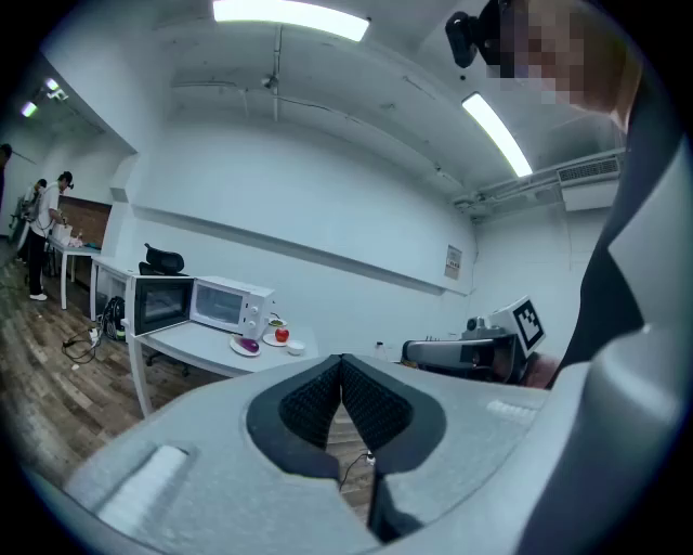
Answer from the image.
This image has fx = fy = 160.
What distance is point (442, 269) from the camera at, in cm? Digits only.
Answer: 255.3
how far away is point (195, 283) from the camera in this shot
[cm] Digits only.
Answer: 70.8
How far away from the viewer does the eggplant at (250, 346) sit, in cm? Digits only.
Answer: 66.8
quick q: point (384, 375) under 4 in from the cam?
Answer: yes
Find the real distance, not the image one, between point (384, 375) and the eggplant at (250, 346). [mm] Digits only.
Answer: 806
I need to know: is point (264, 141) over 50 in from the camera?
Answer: yes
